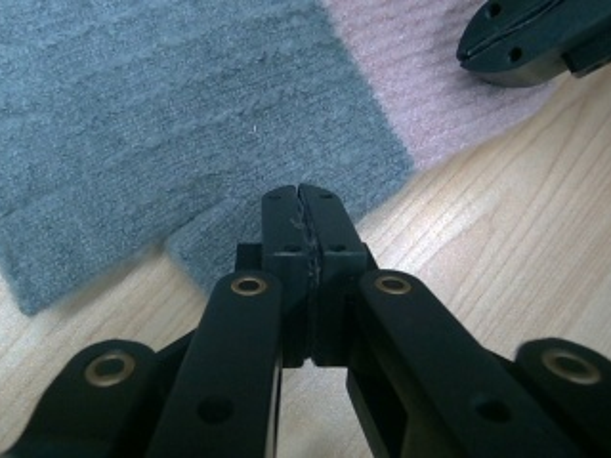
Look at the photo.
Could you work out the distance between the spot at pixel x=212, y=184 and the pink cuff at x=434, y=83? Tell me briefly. Straight line: 7.3 centimetres.
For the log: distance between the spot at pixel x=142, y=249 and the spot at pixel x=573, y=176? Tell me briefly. I'd say 13.2 centimetres.
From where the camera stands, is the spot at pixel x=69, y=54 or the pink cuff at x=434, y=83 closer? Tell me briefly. The spot at pixel x=69, y=54, it seems.
